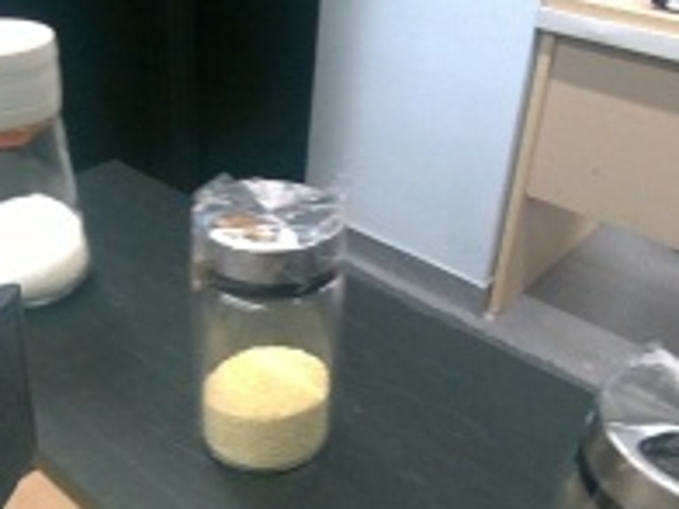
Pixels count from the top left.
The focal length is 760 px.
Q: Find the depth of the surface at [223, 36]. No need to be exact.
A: 1.57 m, roughly.
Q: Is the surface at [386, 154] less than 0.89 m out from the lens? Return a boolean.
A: false
